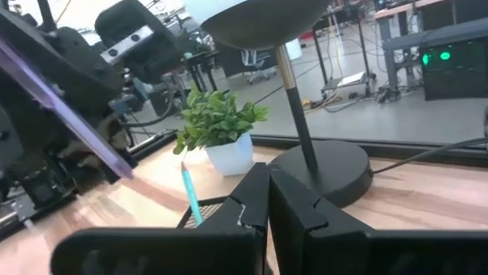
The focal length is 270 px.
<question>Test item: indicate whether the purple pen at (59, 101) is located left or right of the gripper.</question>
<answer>Left</answer>
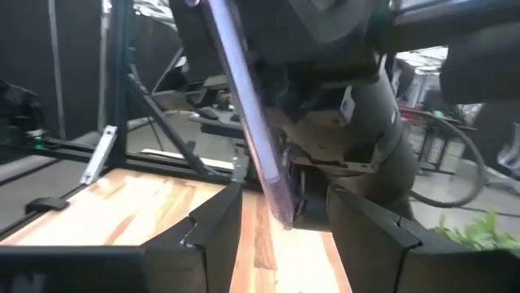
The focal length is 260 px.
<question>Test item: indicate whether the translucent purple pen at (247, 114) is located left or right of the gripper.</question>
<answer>Left</answer>
